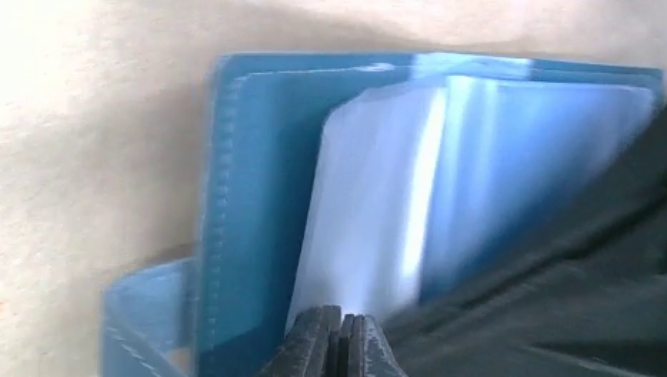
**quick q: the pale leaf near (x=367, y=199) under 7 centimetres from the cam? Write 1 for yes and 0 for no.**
0

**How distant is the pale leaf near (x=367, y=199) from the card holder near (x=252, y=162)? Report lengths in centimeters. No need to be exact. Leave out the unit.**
3

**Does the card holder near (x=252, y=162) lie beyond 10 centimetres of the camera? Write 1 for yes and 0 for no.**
1

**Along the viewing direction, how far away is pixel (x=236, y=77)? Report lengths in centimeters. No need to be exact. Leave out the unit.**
13

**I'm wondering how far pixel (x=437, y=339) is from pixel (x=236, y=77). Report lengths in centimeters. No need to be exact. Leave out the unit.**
8

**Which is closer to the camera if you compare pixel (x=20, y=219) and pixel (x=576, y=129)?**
pixel (x=20, y=219)

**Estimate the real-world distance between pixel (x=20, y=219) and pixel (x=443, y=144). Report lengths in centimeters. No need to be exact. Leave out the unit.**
10

